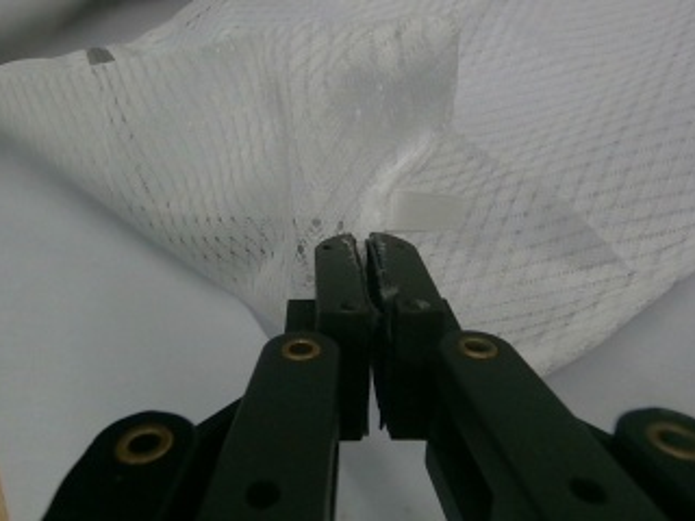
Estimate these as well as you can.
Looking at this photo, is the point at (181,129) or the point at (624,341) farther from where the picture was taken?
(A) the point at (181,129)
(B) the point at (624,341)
A
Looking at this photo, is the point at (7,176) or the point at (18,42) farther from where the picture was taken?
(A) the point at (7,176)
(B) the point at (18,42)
B
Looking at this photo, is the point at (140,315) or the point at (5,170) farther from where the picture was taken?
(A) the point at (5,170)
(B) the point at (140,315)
A
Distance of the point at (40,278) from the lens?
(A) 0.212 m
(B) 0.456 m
A
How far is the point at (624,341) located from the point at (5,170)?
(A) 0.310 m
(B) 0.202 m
A
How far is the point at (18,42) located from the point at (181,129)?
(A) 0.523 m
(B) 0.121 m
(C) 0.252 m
C
